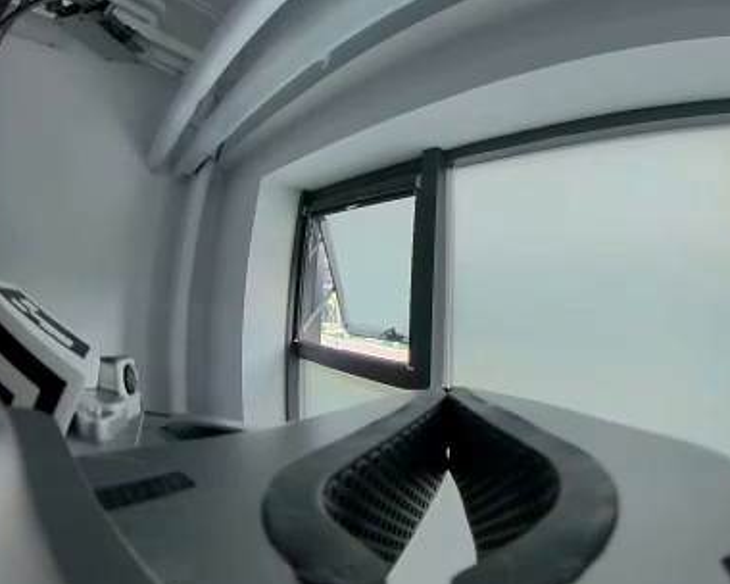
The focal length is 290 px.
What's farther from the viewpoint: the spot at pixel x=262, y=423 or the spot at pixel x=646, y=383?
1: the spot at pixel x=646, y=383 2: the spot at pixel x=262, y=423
2
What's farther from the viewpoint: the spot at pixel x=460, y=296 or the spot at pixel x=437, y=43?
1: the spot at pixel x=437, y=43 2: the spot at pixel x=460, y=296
2
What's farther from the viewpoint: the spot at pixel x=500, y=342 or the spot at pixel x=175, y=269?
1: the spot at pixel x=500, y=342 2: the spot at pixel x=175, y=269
2
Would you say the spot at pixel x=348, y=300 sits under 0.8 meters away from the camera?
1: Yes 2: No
2
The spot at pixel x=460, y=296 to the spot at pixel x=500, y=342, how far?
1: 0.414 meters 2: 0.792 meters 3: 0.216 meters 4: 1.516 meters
3
